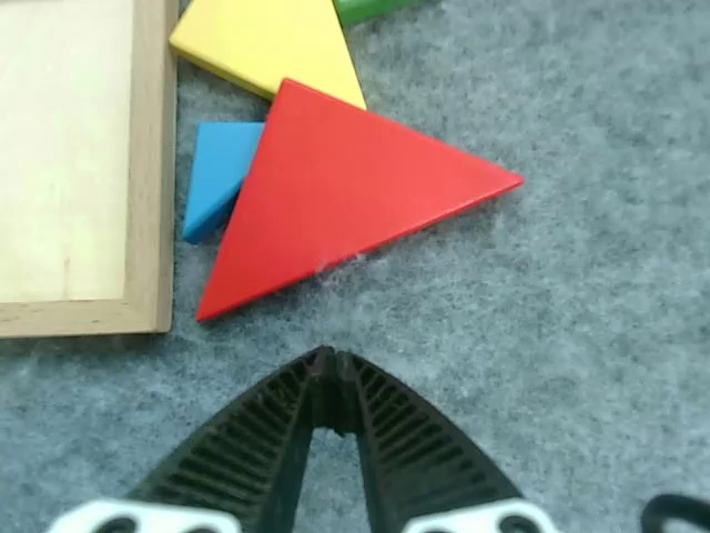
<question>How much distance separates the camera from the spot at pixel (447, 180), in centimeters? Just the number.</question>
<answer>13</answer>
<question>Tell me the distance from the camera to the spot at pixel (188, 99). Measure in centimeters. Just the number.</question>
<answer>15</answer>
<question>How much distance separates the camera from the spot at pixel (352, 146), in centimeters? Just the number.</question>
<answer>13</answer>
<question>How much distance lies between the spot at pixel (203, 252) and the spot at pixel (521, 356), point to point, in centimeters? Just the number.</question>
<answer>9</answer>
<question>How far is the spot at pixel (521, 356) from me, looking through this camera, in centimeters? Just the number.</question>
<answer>13</answer>
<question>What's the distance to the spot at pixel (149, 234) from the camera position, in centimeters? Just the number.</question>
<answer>14</answer>
